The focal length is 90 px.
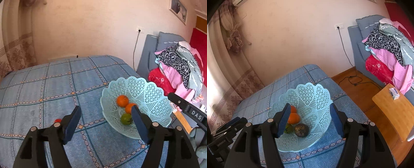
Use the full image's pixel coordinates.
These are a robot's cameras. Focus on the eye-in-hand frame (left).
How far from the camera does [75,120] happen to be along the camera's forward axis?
9.5cm

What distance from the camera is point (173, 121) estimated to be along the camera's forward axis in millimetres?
224

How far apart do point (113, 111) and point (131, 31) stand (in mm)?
1295

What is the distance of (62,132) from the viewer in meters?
0.065

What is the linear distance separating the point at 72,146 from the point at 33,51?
1.154m

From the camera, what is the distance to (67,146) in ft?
0.544

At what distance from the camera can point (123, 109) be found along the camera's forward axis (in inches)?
10.35

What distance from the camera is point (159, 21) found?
3.523ft

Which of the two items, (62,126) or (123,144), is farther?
(123,144)

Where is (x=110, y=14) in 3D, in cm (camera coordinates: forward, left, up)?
(87.3, -8.7, 89.4)

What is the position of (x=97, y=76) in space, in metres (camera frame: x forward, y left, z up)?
(0.376, 0.026, 0.032)

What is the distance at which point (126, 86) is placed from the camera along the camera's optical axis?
0.306 m

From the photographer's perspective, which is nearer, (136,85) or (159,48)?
(136,85)

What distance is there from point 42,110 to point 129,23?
54.08 inches

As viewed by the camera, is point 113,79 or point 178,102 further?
point 113,79

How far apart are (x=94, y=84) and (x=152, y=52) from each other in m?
1.369

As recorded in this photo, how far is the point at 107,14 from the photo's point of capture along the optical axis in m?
0.860
